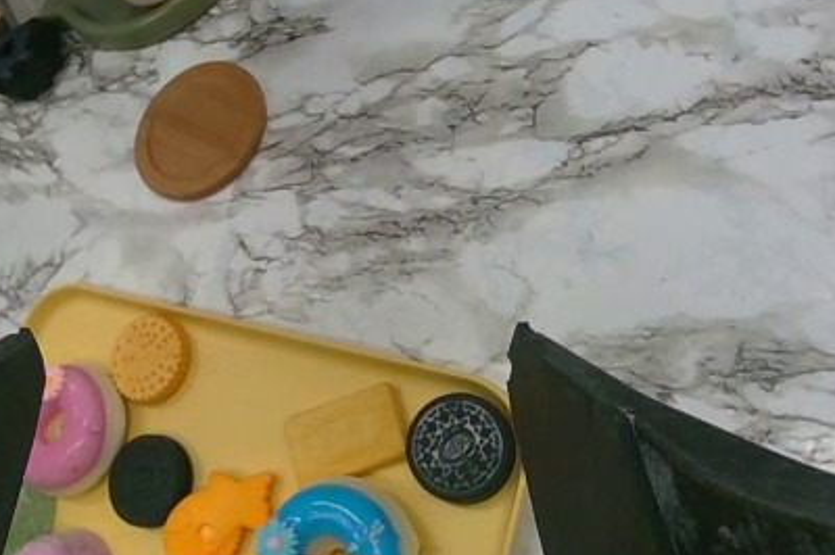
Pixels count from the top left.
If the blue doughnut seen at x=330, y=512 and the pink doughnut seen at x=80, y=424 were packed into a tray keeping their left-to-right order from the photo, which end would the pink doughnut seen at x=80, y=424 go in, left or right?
Left.
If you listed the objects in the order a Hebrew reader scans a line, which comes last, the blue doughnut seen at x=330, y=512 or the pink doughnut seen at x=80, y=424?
The pink doughnut.
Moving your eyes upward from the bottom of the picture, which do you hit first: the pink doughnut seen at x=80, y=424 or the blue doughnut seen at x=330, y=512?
The blue doughnut.
